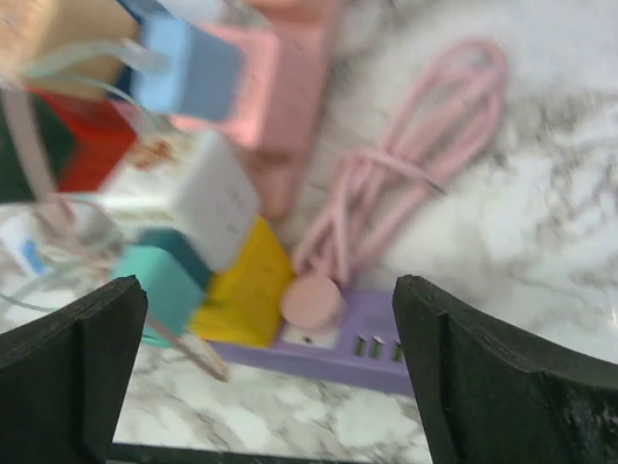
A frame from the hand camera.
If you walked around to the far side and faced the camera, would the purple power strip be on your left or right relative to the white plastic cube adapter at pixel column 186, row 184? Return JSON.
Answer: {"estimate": "left"}
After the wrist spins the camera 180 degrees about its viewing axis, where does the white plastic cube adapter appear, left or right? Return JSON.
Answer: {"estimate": "right"}
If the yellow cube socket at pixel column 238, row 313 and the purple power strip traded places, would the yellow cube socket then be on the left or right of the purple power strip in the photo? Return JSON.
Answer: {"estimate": "right"}
